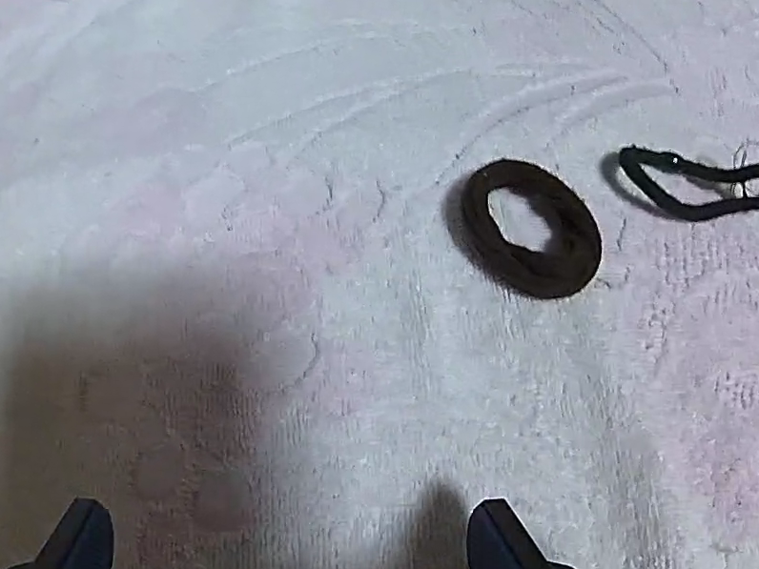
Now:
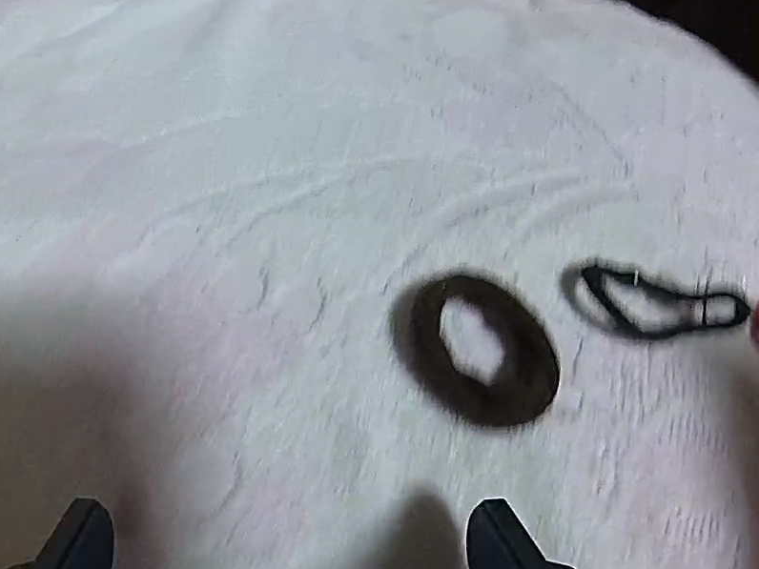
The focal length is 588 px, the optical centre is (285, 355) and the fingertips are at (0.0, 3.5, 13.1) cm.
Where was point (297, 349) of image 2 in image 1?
[363, 241]
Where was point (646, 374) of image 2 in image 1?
[690, 248]
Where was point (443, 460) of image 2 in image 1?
[498, 329]
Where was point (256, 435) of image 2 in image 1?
[329, 318]
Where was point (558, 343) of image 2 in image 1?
[601, 221]
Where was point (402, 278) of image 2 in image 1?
[452, 173]
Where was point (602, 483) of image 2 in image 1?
[649, 346]
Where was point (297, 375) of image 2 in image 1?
[364, 263]
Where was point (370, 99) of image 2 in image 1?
[414, 25]
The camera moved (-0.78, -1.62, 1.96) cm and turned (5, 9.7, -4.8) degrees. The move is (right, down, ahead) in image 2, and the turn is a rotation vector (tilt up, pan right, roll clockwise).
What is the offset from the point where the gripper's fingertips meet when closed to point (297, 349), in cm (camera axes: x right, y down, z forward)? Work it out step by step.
Same point in image 1: (363, 241)
Lens distortion: small
With the camera's turn undone = (363, 241) rotated by (-5, -9.7, 4.8) degrees = (270, 297)
Disparity in y = 297 - 349 = -52 px
Pixels from centre = 297 - 355 = -58 px
Depth = (focal length · move down - pixels from centre · move ahead) / disparity = (588 · (-1.62) - (-58) · 1.96) / (-52) = (-952.56 - (-113.68)) / (-52) = -838.88 / (-52) = 16.1 cm
Right of the camera = (x - centre x) · depth / focal length = (297 - 285) · 16.1 / 588 = 0.3 cm
Down from the camera = (y - centre y) · depth / focal length = (349 - 355) · 16.1 / 588 = -0.2 cm
From the fingertips = (right, down, depth) - fingertips = (0.3, -0.2, 16.1) - (0.0, 3.5, 13.1) = (0.3, -3.7, 3.0) cm
If I closed now, would that point be between the fingertips? no
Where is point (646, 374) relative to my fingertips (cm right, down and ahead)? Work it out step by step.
Same point in image 1: (690, 248)
Lens distortion: too large to triangulate
Depth ≈ 16.1 cm
Right of the camera ≈ 11.5 cm
Down from the camera ≈ 0.6 cm
From the fingertips = (right, down, depth) - fingertips = (11.5, 0.6, 16.1) - (0.0, 3.5, 13.1) = (11.5, -2.9, 3.0) cm
If I closed now, would that point be between the fingertips? no
